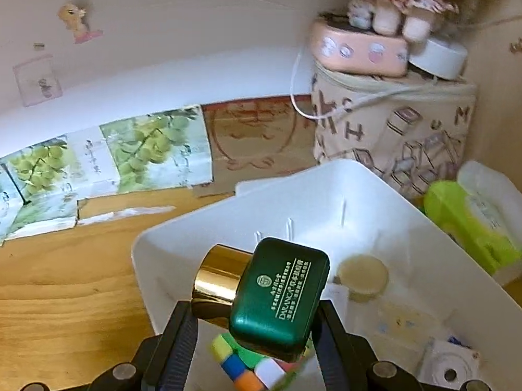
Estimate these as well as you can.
**Question:** In image terms, which way, right or left, should the gripper shift to go from the colourful puzzle cube at pixel [250, 368] over to the green wipes pack?
A: left
B: right
**Answer:** B

**Question:** Suppose the green wipes pack is to be moved into the shiny gold cap at pixel [221, 280]'s column of the photo. Is the needed shift toward the left?
A: yes
B: no
**Answer:** A

